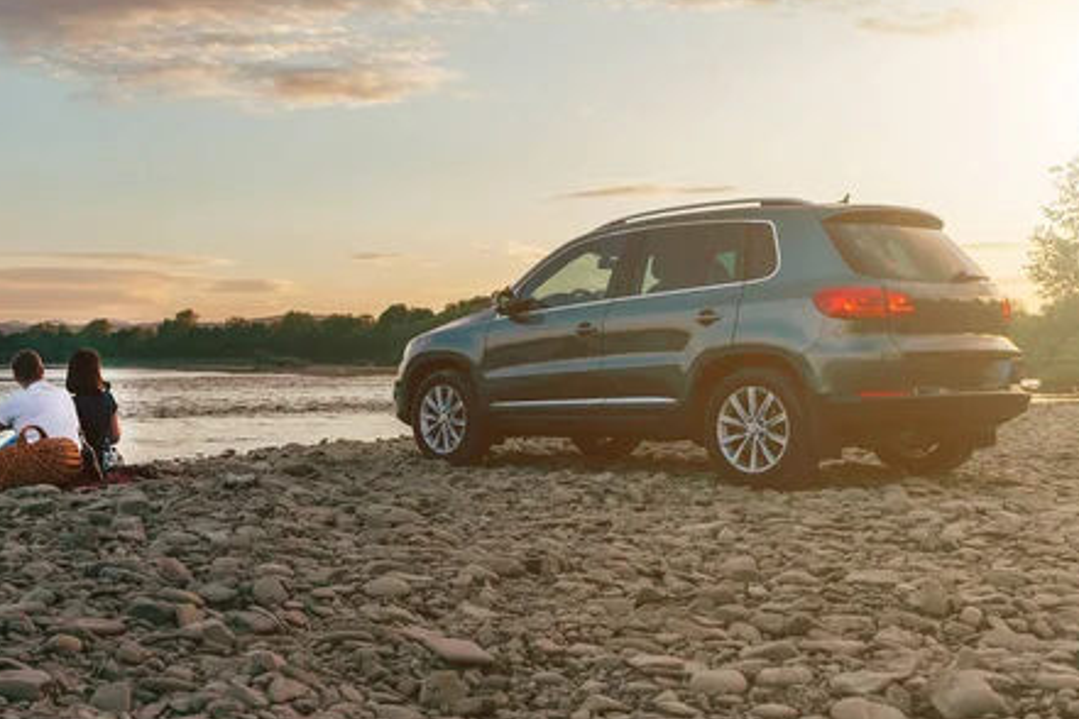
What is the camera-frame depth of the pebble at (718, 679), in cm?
655.1
